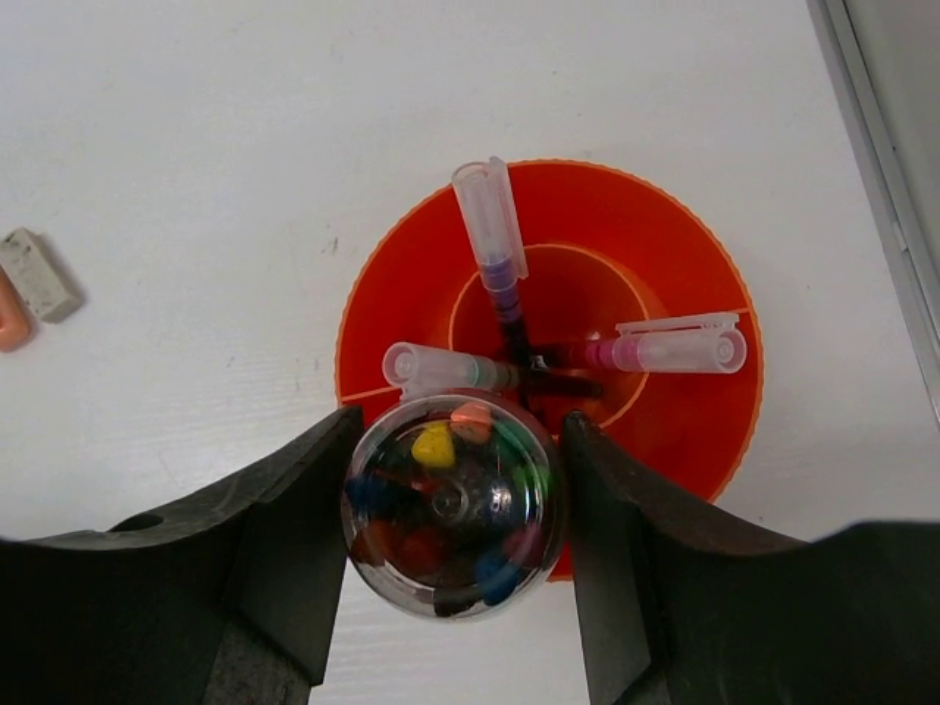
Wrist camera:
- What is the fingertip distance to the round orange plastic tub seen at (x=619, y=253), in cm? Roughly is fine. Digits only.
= 12
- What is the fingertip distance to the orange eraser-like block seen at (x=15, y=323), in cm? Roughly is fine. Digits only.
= 29
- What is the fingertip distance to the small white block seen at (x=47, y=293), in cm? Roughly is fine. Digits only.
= 28
